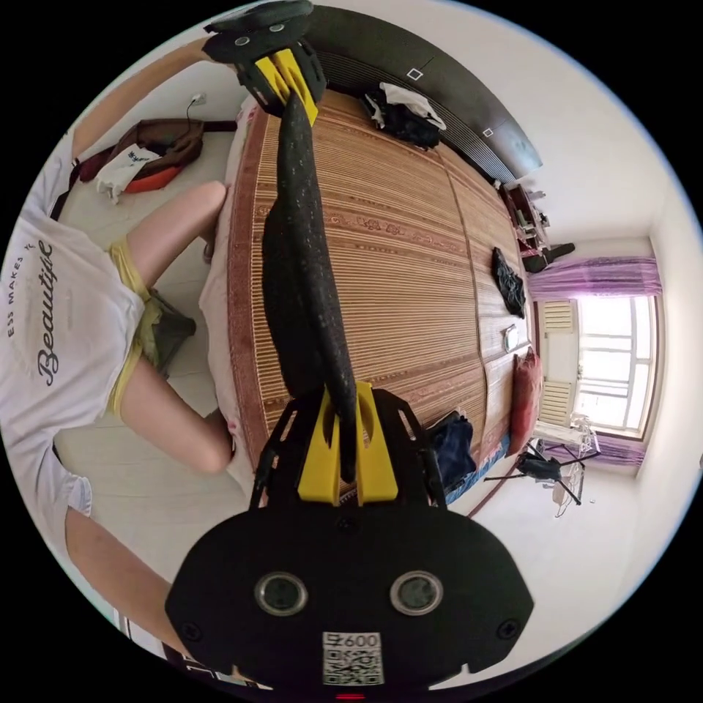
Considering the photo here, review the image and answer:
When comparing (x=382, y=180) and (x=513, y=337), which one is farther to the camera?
(x=513, y=337)

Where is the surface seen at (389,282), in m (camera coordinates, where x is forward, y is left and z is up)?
(0.704, -0.151, 0.273)

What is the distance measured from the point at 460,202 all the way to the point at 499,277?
1.745 ft

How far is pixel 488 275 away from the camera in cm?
102.9

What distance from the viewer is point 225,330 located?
1.591 feet

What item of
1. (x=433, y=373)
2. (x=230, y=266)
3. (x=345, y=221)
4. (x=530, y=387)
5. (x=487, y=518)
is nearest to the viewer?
(x=230, y=266)

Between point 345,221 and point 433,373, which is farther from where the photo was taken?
point 433,373

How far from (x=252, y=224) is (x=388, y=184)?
611 millimetres

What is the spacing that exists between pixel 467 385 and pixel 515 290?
3.391ft

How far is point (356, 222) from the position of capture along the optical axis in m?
0.635

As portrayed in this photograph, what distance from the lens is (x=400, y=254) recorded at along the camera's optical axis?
28.41 inches

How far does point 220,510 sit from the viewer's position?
2.797 feet

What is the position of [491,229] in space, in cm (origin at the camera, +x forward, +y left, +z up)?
(109.2, -103.2, 92.1)

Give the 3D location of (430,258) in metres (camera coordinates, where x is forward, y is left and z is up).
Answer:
(0.794, -0.365, 0.431)

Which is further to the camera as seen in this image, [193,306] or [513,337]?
[513,337]

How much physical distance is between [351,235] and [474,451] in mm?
1207

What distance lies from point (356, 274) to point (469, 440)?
81.5 centimetres

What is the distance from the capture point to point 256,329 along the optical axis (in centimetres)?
51.2

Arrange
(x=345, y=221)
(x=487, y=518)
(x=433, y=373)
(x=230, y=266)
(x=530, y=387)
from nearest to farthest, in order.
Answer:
(x=230, y=266)
(x=345, y=221)
(x=433, y=373)
(x=530, y=387)
(x=487, y=518)

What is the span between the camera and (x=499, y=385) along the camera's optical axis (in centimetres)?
105.8

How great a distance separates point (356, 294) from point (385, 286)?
0.415 ft

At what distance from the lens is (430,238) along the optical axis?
2.606ft

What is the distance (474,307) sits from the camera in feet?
3.099
